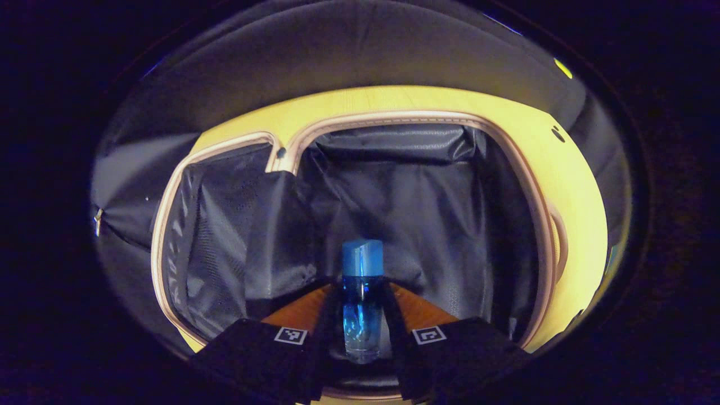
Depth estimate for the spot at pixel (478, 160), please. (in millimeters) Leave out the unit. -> 171
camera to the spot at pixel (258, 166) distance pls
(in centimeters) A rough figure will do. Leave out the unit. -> 18
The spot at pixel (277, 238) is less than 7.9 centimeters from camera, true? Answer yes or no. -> no
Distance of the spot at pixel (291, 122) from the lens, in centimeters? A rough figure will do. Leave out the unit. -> 28
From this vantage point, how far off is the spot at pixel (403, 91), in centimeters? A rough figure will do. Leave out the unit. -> 28
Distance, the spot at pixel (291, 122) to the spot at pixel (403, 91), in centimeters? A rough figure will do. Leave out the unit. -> 23
